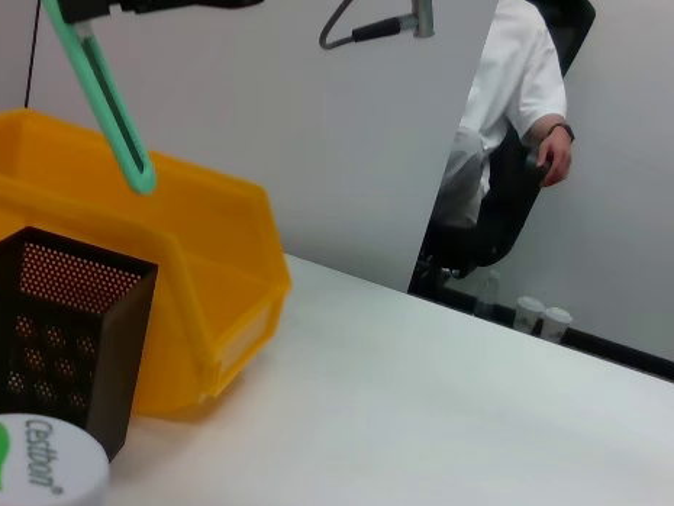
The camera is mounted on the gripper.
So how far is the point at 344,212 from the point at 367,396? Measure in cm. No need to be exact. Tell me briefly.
Around 28 centimetres, point to point.
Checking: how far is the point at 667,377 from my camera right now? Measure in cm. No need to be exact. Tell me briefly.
Roughly 300 centimetres.
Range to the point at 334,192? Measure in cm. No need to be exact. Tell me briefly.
Around 84 centimetres.
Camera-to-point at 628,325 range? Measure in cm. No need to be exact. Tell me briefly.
Approximately 284 centimetres.
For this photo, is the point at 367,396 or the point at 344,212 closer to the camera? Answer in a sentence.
The nearer one is the point at 367,396.
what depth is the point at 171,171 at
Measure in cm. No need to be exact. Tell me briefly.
58 centimetres or so.
